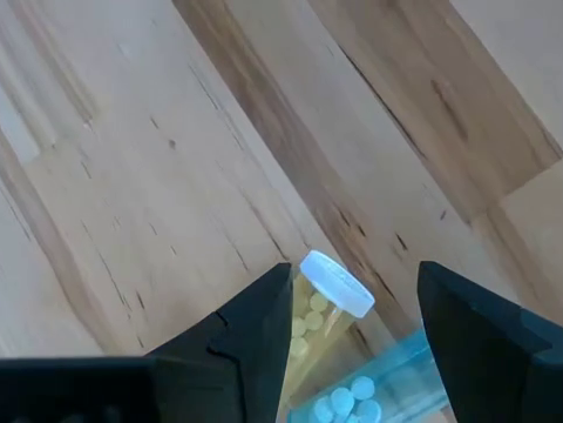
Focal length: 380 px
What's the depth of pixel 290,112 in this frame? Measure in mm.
146mm.

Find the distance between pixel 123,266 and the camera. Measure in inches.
6.1in.

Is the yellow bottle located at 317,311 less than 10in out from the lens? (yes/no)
Yes.

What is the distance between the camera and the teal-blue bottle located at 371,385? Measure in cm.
12.9cm.

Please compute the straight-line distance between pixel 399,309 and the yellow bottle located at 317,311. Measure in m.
0.030m.

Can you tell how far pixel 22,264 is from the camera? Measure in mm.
163mm.

